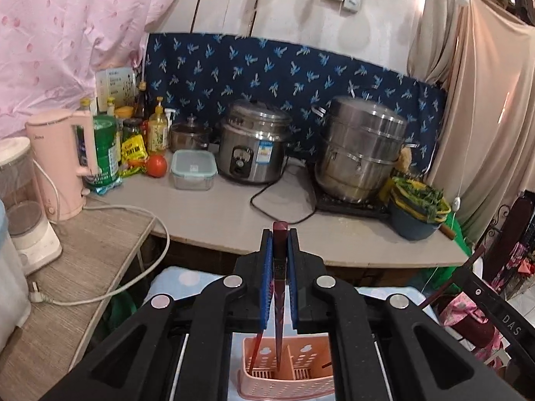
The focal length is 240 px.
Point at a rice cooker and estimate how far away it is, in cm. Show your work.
Location: (253, 145)
Endpoints: (244, 183), (260, 105)
Span in pixels = √((260 − 244)² + (183 − 105)²) = 80 px
Actual span ≈ 26.4 cm
Distance = focal length × actual span / span in pixels = 240 × 26.4 / 80 = 79.2 cm
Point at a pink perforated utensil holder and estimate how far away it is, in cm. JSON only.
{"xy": [287, 376], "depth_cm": 22.8}
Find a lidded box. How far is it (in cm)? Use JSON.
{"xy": [193, 169], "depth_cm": 69.8}
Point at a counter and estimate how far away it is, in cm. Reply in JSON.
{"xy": [217, 217], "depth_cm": 62.4}
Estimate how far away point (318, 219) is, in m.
0.72
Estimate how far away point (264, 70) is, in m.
0.92
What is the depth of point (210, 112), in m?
1.02
